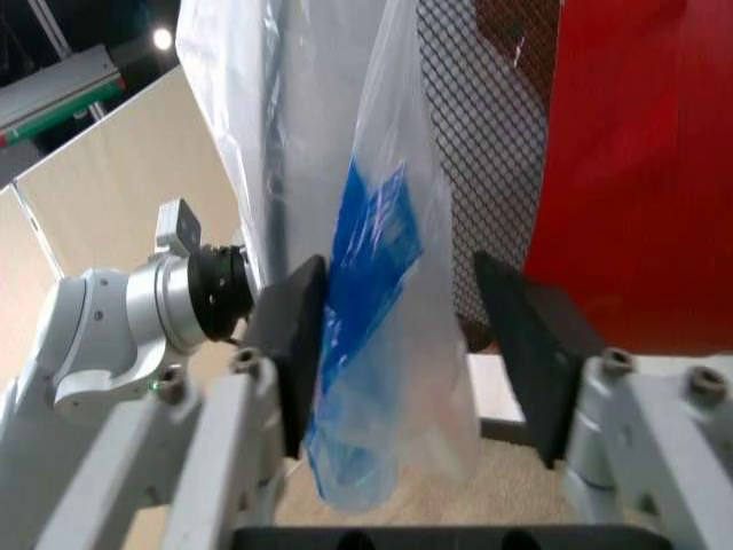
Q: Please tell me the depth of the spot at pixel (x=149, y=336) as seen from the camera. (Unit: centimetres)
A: Around 31.8 centimetres.
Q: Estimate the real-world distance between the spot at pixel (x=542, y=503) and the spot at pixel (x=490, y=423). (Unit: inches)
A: Around 10.6 inches.
